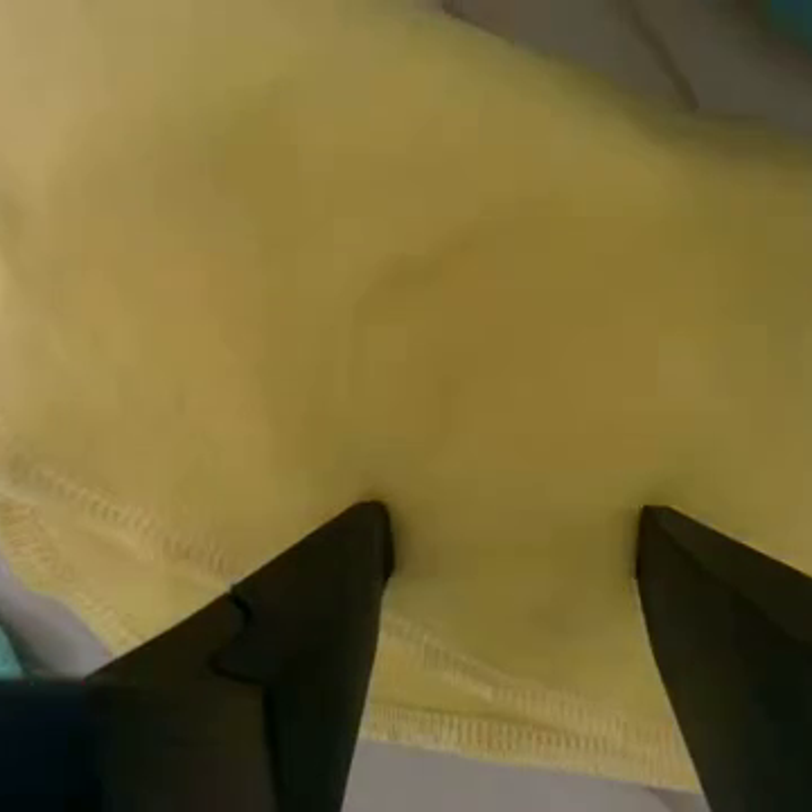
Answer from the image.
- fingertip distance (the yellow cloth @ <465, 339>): 3 cm
